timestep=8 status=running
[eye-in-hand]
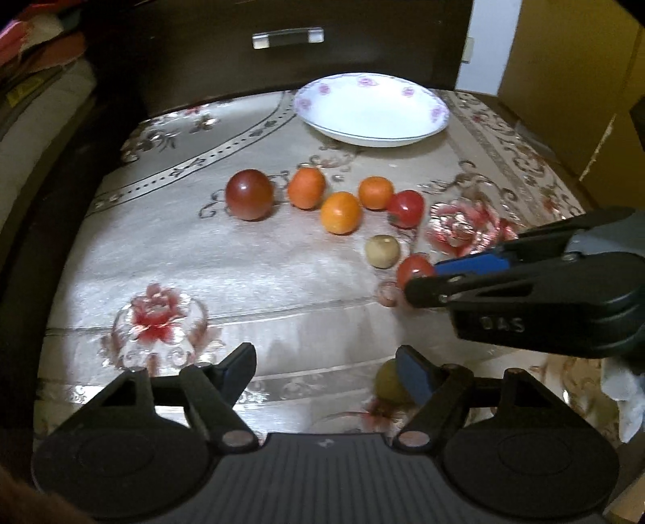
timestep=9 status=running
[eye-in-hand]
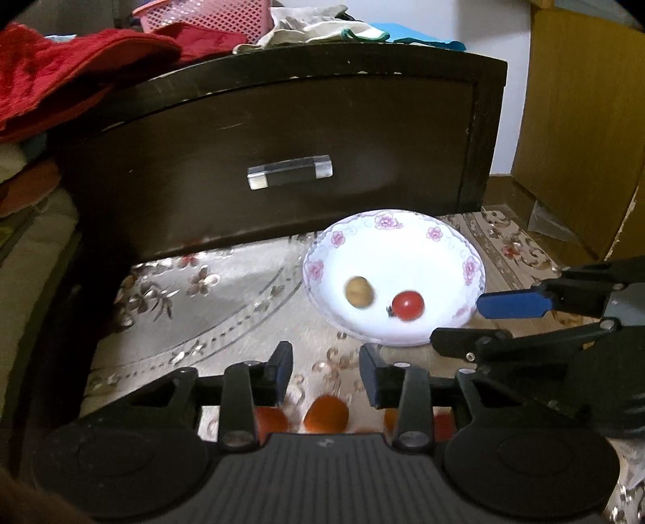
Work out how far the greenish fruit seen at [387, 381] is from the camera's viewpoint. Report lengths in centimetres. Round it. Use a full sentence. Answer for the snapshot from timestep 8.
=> The camera is separated from the greenish fruit seen at [387, 381] by 17 centimeters.
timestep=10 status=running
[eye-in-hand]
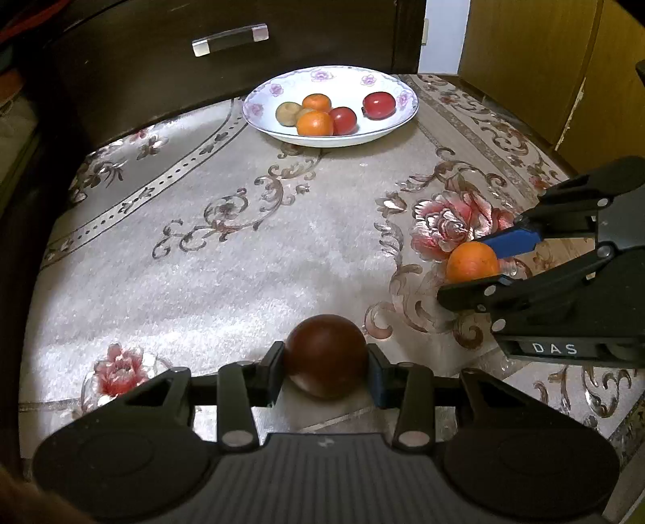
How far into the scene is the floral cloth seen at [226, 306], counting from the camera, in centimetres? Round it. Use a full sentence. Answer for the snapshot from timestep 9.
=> From where the picture was taken, the floral cloth seen at [226, 306] is about 30 centimeters away.
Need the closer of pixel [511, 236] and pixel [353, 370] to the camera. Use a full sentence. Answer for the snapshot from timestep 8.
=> Looking at pixel [511, 236] and pixel [353, 370], what sits nearer the lens is pixel [353, 370].
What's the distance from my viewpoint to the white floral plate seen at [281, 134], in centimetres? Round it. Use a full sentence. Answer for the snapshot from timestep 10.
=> The white floral plate seen at [281, 134] is at a depth of 23 centimeters.
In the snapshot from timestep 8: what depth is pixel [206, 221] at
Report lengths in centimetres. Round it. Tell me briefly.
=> The distance from the camera to pixel [206, 221] is 24 centimeters.
